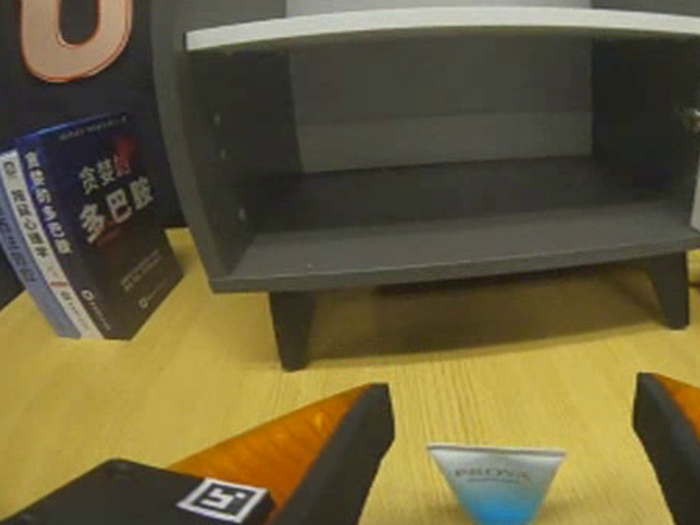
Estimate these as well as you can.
Prompt: Estimate the distance between the camera and the wooden table at pixel x=497, y=374. I need it in m. No need to be exact. Format: JSON
Response: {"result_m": 0.39}

Prompt: Where along the depth axis is pixel x=107, y=136, counting from the camera? I need it in m. No need to be exact. Format: JSON
Response: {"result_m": 0.52}

Prompt: Looking at this photo, what's the depth of the cabinet at pixel x=435, y=230? I need it in m. No need to be exact. Format: JSON
Response: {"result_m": 0.41}

Prompt: How far from the camera would you say pixel x=141, y=272 is? I need it in m. No need to be exact. Format: JSON
Response: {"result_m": 0.58}

Prompt: If you measured from the camera, would pixel x=400, y=144 or pixel x=661, y=266 be closer? Format: JSON
Response: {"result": "pixel x=661, y=266"}

Prompt: Is the distance from the camera to pixel x=580, y=235 greater than the distance to pixel x=378, y=230? Format: JSON
Response: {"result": false}

Prompt: How far apart, point to point, are pixel x=661, y=266 and pixel x=580, y=235? I need it in m. No need to be exact. Format: JSON
Response: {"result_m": 0.09}

Prompt: Can you tell how far pixel x=105, y=294 is from the camera? I need it in m. No need to be exact. Format: JSON
Response: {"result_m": 0.52}

